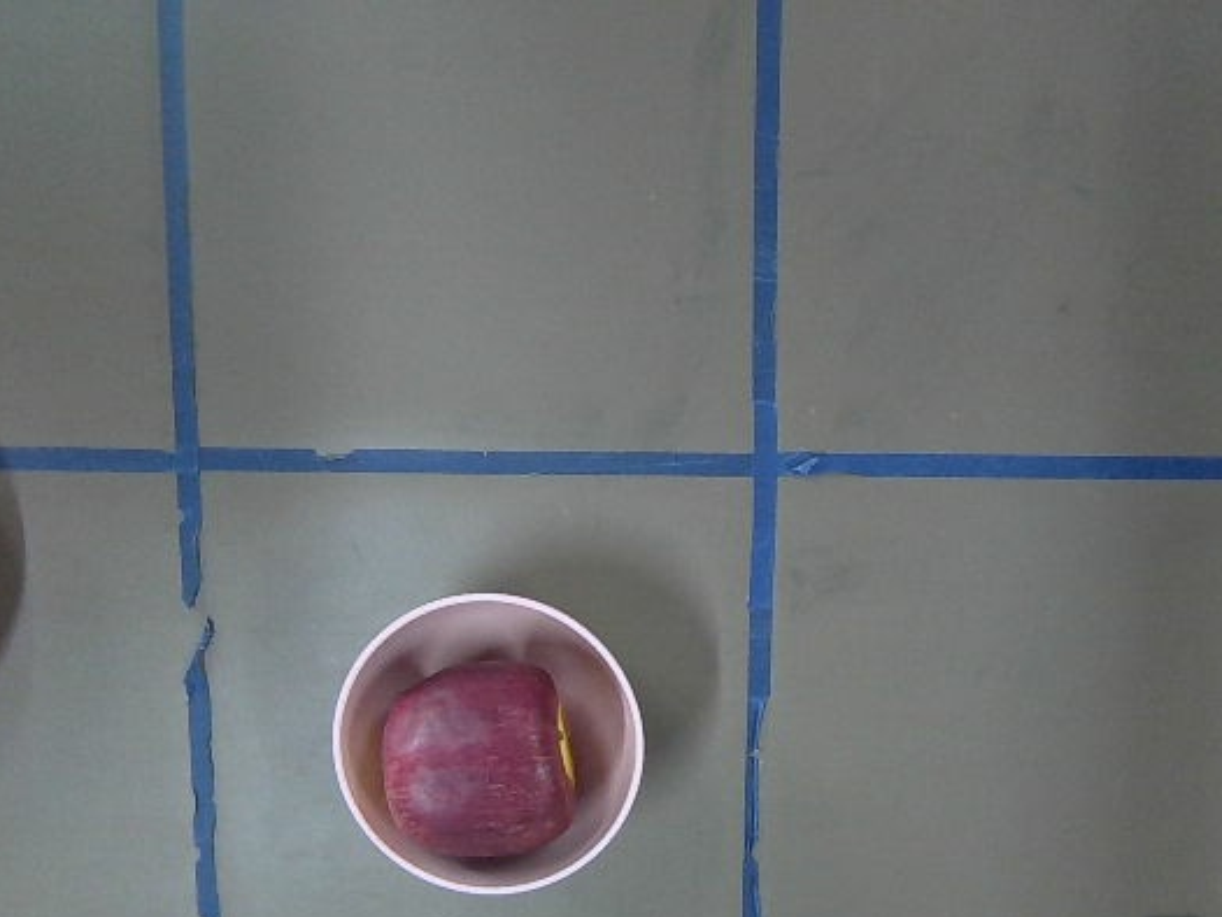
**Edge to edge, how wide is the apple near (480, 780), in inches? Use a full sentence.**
The apple near (480, 780) is approximately 2.7 in in width.

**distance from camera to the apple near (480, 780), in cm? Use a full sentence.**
In this image, the depth of the apple near (480, 780) is roughly 39.9 cm.

